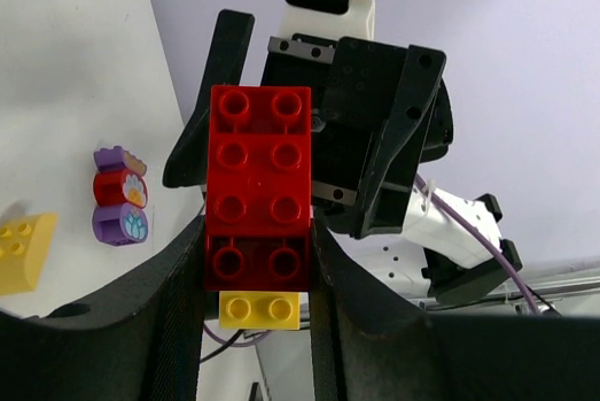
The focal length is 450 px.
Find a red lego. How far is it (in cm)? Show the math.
Pixel: (259, 169)
Edge pixels: (258, 87), (258, 290)
Apparent size = 290 - 87 = 203 px
True size ~ 6.1 cm
Distance from the camera = focal length * true size / apparent size = 450 * 6.1 / 203 = 13.5 cm
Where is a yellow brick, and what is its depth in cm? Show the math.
Pixel: (17, 254)
Edge pixels: (5, 294), (29, 216)
Apparent size = sqrt((29 - 5)**2 + (294 - 216)**2) = 82 px
True size ~ 5.7 cm
Distance from the camera = focal length * true size / apparent size = 450 * 5.7 / 82 = 31.3 cm
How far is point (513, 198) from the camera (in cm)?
84.8
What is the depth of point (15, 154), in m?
0.359
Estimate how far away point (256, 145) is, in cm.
13.6
